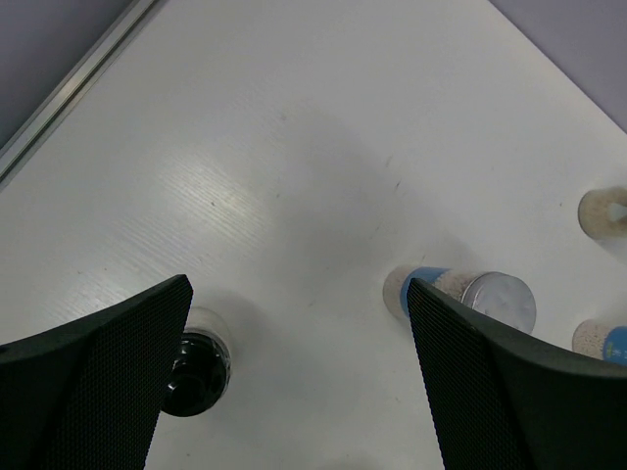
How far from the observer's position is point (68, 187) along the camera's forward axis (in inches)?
13.47

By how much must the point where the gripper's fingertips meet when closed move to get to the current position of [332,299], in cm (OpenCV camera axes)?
(2.7, 4.6, 24.5)

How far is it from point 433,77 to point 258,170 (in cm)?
22.8

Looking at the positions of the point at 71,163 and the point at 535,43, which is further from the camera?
the point at 535,43

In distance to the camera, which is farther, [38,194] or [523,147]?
[523,147]

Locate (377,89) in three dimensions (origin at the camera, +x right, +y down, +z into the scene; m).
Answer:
(0.071, -0.160, 0.413)

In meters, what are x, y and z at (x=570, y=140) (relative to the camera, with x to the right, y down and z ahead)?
(0.323, -0.121, 0.473)

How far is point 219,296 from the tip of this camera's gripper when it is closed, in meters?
0.238

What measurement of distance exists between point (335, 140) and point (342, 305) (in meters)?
0.172

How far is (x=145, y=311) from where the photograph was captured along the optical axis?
0.110m

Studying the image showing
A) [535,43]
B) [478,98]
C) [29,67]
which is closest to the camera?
[29,67]

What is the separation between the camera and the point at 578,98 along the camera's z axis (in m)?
0.479

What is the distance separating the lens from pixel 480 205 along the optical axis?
0.439m

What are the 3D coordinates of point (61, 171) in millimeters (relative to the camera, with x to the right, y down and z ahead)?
(-225, -59, 341)

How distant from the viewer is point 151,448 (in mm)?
351

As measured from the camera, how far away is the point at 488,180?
44.2cm

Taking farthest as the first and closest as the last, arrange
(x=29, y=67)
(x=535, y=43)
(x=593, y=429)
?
(x=535, y=43)
(x=29, y=67)
(x=593, y=429)

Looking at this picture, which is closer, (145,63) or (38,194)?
(38,194)

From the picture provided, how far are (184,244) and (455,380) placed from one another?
0.308 meters

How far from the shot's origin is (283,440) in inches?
14.90

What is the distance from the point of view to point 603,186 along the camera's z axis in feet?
1.585

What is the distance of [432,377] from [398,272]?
282mm

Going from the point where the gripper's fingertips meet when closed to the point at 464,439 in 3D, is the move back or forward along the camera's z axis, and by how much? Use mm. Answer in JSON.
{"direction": "back", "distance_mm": 55}

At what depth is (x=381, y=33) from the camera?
41.7 cm

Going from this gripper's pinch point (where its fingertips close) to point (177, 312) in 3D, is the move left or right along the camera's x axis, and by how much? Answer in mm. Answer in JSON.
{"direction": "left", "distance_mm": 42}

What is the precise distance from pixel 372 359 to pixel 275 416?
0.114 metres

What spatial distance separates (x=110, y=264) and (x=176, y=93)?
17.3 cm
